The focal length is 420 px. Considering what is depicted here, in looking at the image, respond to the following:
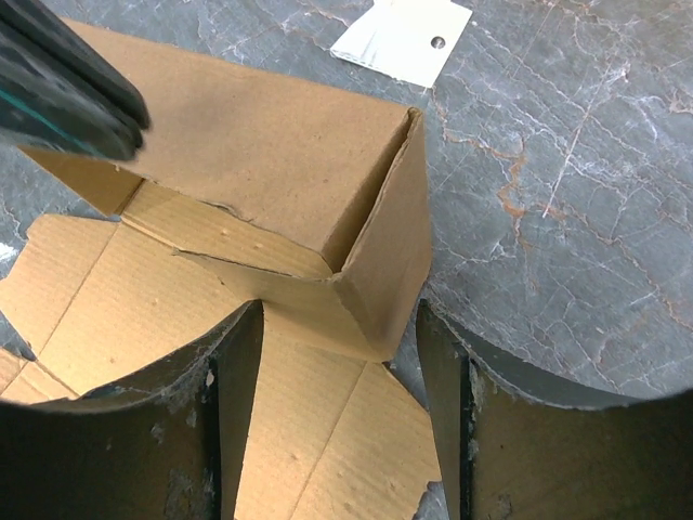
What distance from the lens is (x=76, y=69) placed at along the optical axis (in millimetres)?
80

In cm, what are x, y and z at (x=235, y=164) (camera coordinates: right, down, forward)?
(-3.0, -2.7, 11.7)

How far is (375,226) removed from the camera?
108 millimetres

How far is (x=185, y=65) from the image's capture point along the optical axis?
138 millimetres

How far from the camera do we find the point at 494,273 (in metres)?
0.18

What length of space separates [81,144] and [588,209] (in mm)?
184

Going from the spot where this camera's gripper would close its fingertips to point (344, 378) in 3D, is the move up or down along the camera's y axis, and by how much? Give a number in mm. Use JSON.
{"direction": "down", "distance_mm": 33}

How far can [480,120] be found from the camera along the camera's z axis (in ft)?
0.68

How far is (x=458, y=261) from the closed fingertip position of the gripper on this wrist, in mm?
68

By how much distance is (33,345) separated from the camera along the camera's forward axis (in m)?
0.24

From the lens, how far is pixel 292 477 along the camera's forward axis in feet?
0.58

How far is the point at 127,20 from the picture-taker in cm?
31.1

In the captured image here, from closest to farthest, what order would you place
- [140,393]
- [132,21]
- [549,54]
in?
[140,393] < [549,54] < [132,21]

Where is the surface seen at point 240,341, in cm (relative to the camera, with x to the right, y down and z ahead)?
(-2.8, 2.2, 11.6)

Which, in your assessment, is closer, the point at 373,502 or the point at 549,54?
the point at 373,502

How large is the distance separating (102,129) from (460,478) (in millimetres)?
106

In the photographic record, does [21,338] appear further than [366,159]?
Yes

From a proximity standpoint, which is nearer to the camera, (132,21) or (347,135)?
(347,135)

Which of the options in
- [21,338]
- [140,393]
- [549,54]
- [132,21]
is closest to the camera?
[140,393]

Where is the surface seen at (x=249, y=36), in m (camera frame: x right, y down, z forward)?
(-0.061, -0.144, 0.270)

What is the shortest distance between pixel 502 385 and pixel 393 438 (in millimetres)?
107

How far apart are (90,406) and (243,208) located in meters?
0.06

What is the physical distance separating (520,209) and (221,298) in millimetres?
149

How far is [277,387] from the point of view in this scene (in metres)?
0.19

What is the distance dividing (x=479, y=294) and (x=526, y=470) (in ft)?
0.41

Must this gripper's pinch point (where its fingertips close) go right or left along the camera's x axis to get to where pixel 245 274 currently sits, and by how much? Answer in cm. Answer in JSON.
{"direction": "left", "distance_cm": 2.7}

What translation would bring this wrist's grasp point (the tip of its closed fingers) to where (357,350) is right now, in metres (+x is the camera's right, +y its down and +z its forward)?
(0.007, 0.017, 0.018)
